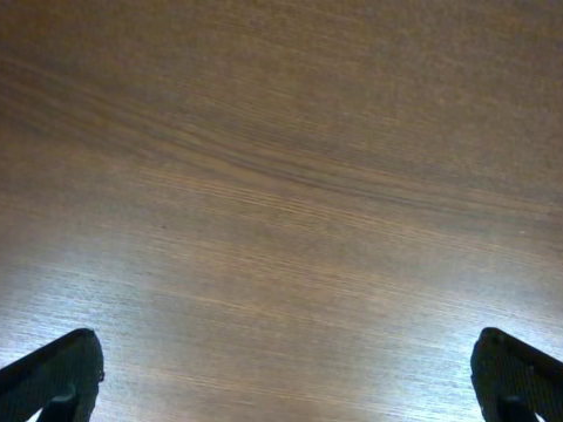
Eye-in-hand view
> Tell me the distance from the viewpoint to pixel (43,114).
Approximately 27.5 cm
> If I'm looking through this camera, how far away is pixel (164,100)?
Approximately 27.1 cm
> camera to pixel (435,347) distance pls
Approximately 30.9 cm
